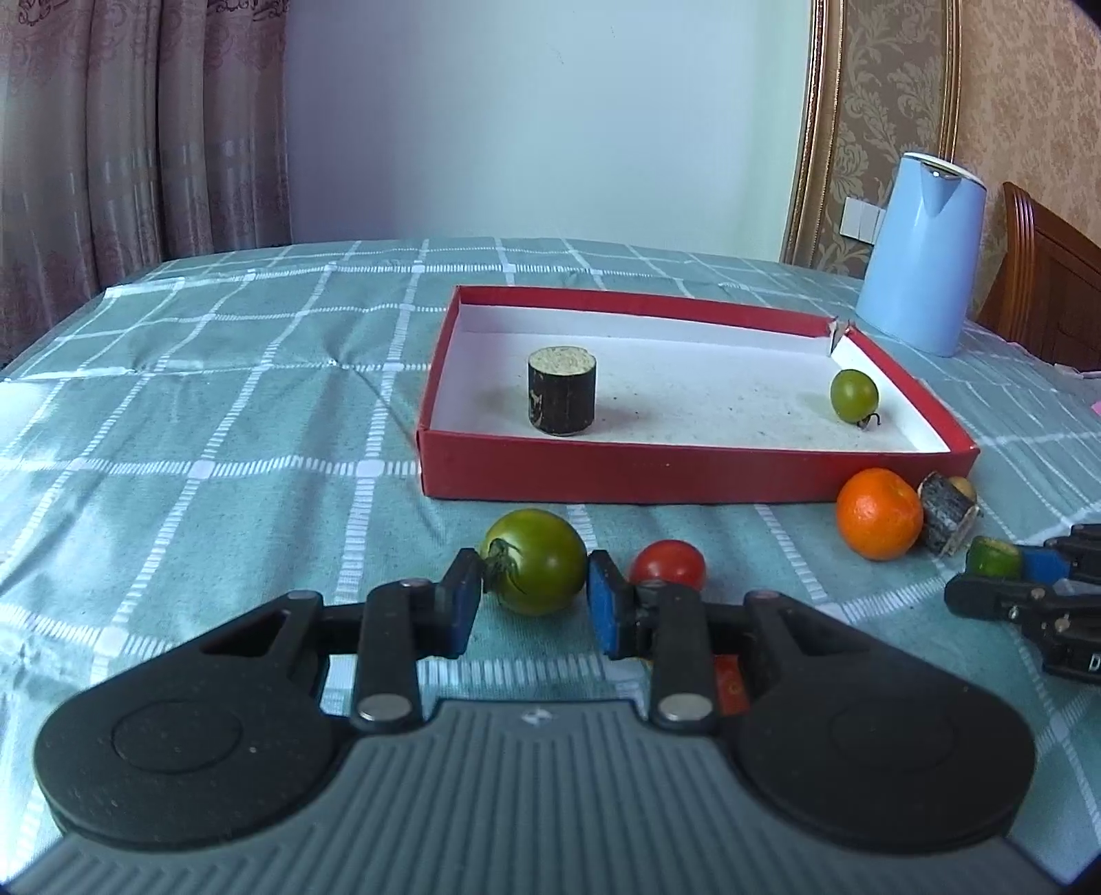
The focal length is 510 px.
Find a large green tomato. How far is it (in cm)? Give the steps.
Position in the image: (537, 558)
Endpoints: (516, 510), (555, 611)
Apparent size = √((555 − 516)² + (611 − 510)²) = 108 px
Actual size ≈ 3.3 cm
Depth = focal length × actual size ÷ apparent size = 510 × 3.3 ÷ 108 = 15.6 cm
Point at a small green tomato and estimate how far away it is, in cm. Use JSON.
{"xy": [854, 394], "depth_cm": 28.8}
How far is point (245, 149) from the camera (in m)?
0.945
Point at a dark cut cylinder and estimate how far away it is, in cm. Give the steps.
Position in the image: (561, 390)
Endpoints: (528, 391), (595, 391)
Apparent size = 595 − 528 = 67 px
Actual size ≈ 3.4 cm
Depth = focal length × actual size ÷ apparent size = 510 × 3.4 ÷ 67 = 25.9 cm
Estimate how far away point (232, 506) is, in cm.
19.7
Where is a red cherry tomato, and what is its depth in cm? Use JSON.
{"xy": [668, 563], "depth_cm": 16.9}
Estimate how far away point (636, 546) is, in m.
0.204
